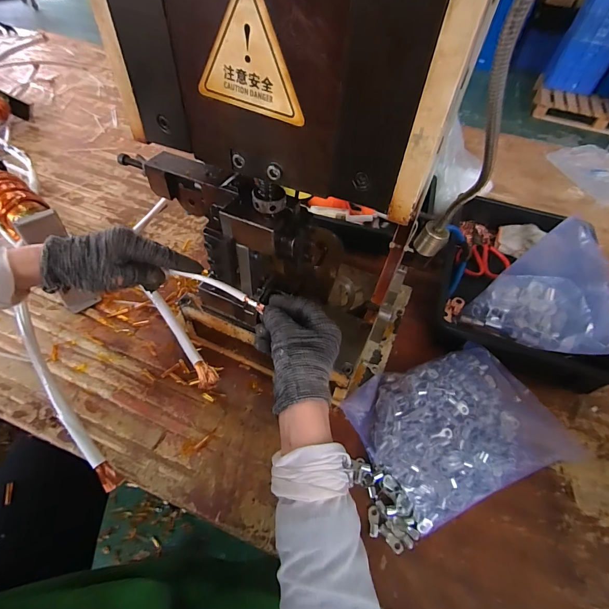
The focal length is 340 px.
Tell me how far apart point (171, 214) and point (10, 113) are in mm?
594

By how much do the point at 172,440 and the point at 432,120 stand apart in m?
0.414

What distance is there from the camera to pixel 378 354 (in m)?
0.482

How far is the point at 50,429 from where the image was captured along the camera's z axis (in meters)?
0.402

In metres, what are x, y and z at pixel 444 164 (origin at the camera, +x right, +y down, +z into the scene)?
(0.299, -0.298, 0.721)

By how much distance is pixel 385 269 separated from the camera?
43.7 centimetres

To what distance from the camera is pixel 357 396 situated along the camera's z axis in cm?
43.2

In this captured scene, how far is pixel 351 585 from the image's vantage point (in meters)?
0.230

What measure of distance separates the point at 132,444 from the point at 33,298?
0.979ft

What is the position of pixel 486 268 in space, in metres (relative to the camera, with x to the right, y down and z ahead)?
(0.329, -0.064, 0.610)

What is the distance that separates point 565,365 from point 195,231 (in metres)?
0.630

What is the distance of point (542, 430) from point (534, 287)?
0.706ft

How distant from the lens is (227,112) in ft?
0.769

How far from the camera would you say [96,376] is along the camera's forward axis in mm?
454

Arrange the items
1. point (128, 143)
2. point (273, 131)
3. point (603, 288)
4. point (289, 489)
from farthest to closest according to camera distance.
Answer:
point (128, 143) → point (603, 288) → point (289, 489) → point (273, 131)

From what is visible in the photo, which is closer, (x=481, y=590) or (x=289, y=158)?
(x=289, y=158)

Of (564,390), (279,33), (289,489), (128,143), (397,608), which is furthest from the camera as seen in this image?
(128,143)

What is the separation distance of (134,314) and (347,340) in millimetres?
335

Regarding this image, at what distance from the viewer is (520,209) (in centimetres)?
63.8

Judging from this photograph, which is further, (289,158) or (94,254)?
(94,254)

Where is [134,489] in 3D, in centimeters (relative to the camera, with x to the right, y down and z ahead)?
(-49.1, 53.4, 97.1)

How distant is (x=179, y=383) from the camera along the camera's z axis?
451 mm

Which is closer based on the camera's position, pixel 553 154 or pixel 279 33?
pixel 279 33
